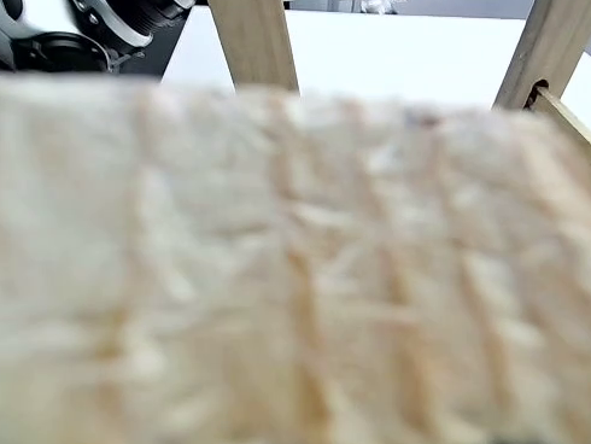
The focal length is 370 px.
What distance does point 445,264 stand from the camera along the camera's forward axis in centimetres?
6.6

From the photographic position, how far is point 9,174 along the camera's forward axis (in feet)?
0.24

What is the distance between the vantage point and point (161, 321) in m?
0.06

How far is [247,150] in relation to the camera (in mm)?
78

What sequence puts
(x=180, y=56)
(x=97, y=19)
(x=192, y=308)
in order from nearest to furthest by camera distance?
(x=192, y=308) < (x=97, y=19) < (x=180, y=56)

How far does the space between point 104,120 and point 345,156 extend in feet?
0.17

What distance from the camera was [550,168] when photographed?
0.09 meters

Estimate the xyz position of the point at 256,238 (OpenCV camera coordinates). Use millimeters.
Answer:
(-7, 3, 67)

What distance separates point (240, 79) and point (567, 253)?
0.346 feet

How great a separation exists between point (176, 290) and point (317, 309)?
2.4 centimetres

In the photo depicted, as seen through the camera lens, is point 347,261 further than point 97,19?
No

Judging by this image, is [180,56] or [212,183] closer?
[212,183]

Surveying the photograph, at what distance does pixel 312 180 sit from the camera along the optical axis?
7.5cm

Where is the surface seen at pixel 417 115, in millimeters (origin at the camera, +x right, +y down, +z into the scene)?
(22, -19, 65)

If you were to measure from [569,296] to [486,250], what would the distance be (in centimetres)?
1.5

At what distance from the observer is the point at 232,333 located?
0.192 feet

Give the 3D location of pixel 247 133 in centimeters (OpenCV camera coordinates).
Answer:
(-1.0, -1.9, 8.1)

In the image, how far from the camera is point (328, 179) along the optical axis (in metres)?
0.07

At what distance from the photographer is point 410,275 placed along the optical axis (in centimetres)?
6.5

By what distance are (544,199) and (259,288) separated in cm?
6.5

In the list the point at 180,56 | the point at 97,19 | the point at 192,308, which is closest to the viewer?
the point at 192,308

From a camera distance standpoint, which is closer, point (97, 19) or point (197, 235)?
point (197, 235)
